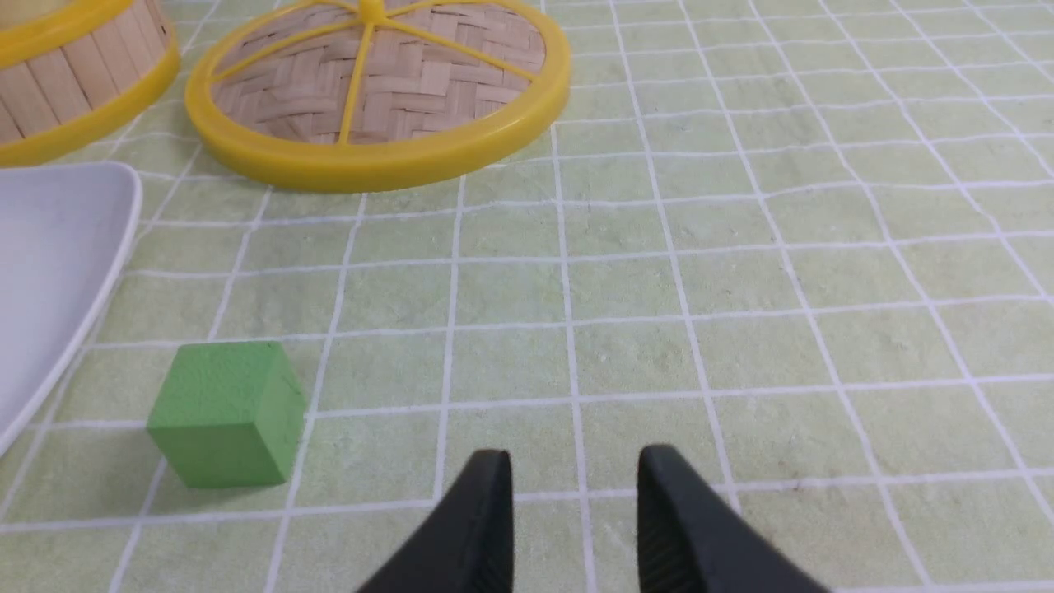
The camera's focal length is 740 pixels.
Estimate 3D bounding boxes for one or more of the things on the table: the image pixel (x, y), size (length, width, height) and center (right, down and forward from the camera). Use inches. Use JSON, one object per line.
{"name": "green cube", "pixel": [226, 414], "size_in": [1.4, 1.3, 1.4], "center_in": [-3.7, 1.6, 9.8]}

